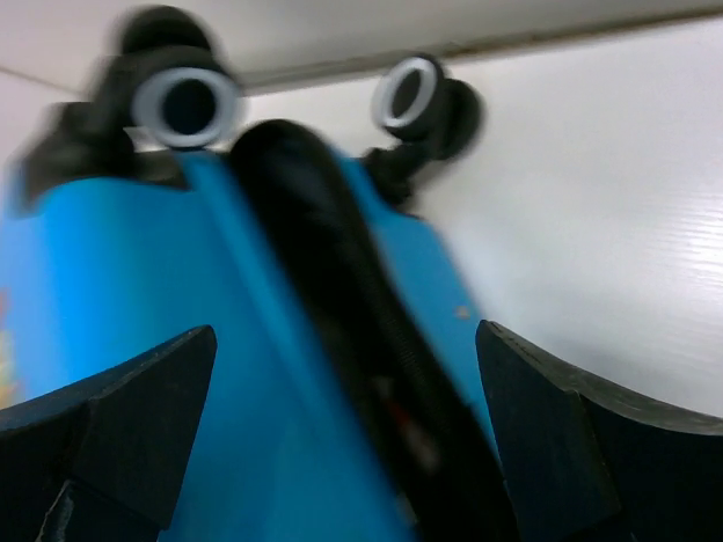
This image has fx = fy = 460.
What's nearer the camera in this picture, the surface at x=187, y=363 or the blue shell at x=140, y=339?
That's the surface at x=187, y=363.
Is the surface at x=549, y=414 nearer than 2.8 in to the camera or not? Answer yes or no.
no
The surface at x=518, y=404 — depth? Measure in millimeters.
Maybe 110 mm.
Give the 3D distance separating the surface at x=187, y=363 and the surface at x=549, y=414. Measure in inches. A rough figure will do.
About 4 in, straight-line.
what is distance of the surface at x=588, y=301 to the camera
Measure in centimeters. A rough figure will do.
Approximately 26 cm.
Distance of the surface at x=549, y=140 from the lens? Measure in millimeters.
Close to 276 mm.
